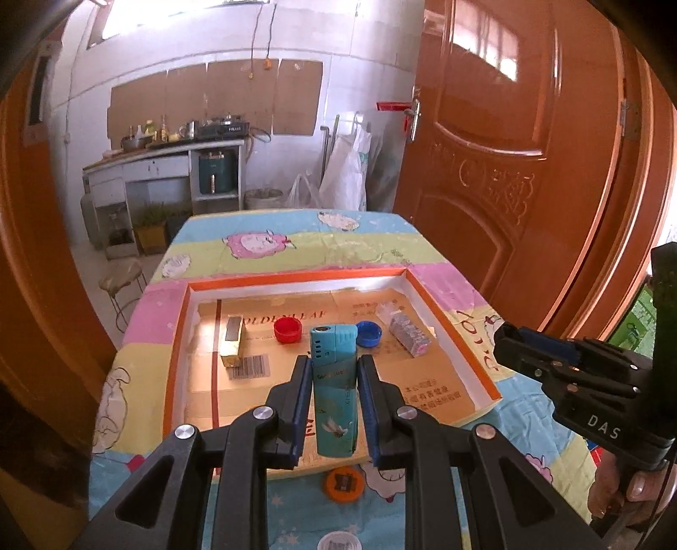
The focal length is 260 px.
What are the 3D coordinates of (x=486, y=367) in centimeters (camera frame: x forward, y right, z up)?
(27.4, 18.6, -8.8)

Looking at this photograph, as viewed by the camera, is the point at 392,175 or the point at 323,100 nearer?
the point at 392,175

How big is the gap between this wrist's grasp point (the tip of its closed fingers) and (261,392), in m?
0.125

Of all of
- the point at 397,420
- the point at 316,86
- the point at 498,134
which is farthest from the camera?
the point at 316,86

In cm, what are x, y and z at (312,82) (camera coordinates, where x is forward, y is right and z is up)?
(150.8, -18.5, 165.3)

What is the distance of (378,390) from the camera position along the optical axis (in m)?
0.093

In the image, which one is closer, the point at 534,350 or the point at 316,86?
the point at 534,350

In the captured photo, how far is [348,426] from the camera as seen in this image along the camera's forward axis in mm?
112

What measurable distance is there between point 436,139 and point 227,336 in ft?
3.066

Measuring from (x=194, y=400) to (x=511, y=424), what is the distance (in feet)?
1.067

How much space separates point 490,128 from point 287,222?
63.4 centimetres

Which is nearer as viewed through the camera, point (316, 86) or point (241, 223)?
point (241, 223)

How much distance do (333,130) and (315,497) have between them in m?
2.208

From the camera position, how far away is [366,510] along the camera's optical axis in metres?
0.148

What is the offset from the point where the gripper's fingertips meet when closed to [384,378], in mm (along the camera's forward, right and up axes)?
(119, 49, -48)

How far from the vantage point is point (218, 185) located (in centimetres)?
148.4

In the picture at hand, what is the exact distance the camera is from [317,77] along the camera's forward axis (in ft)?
4.883

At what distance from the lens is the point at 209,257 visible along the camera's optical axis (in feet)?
1.311

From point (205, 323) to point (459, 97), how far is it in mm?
943

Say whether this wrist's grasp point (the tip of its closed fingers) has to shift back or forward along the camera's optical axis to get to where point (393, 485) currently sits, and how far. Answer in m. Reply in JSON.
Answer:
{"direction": "forward", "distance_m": 0.035}

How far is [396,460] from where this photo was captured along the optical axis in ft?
0.217

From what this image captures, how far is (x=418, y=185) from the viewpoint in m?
0.935

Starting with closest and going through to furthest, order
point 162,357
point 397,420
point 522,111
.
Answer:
point 397,420 < point 162,357 < point 522,111

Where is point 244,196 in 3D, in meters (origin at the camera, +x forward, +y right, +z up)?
(1.691, -0.654, 0.709)

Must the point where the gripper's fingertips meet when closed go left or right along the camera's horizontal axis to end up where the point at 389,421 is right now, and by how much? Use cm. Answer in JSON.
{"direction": "right", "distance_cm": 1.8}

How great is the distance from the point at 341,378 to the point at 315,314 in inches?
7.90

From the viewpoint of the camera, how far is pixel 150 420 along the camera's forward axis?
17.2 centimetres
